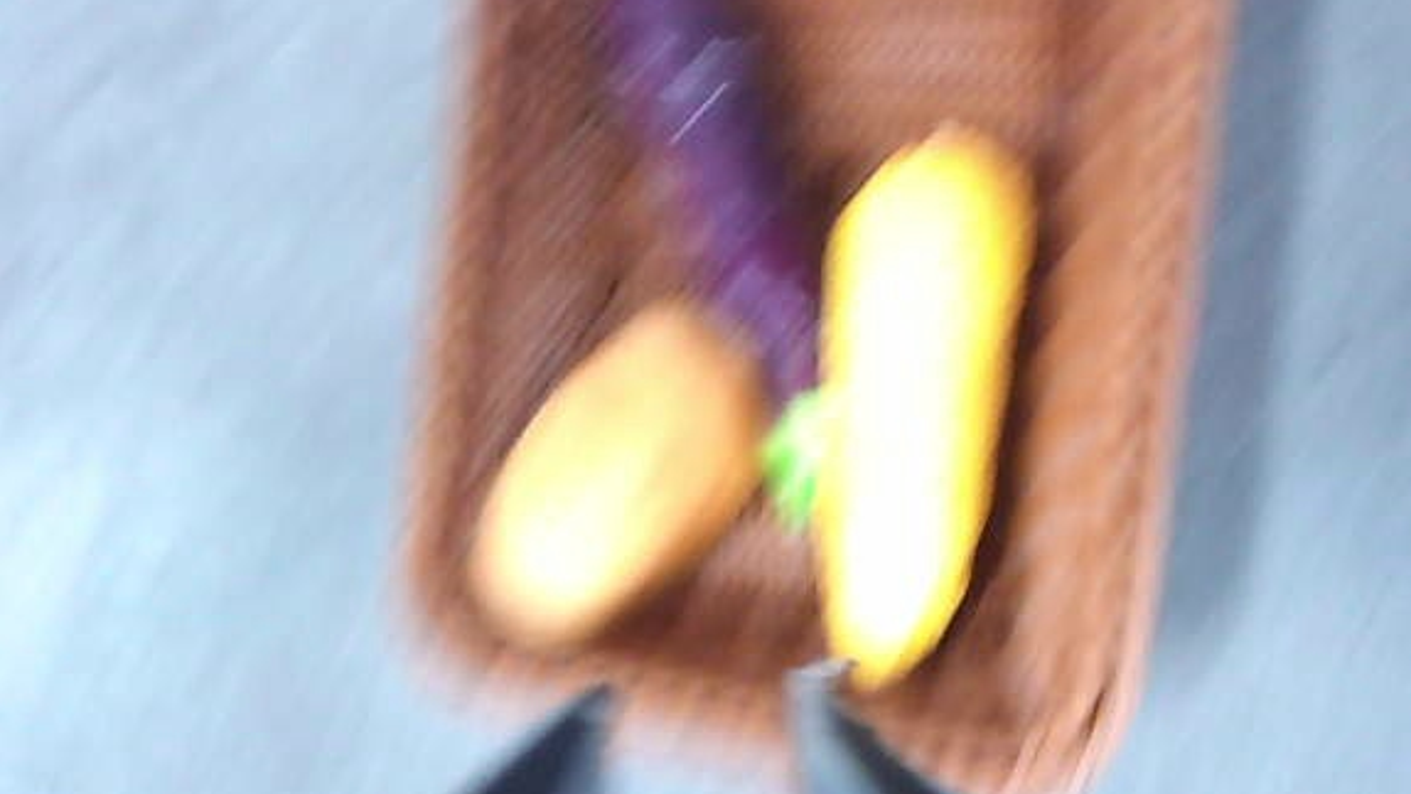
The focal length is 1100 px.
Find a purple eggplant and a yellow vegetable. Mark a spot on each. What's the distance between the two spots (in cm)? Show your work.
Purple eggplant: pixel (684, 43), depth ~ 29.2 cm
Yellow vegetable: pixel (930, 249), depth ~ 27.1 cm
Gap across the image ~ 8.4 cm
Depth gap = 29.2 - 27.1 = 2.1 cm
Straight-line distance = sqrt(gap across the image**2 + depth gap**2) = sqrt(8.4**2 + 2.1**2) = 8.7 cm
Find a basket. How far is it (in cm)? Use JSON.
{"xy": [1055, 28], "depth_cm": 31.4}
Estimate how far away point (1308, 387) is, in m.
0.289
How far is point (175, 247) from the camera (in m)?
0.443
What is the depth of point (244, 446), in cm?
42.4
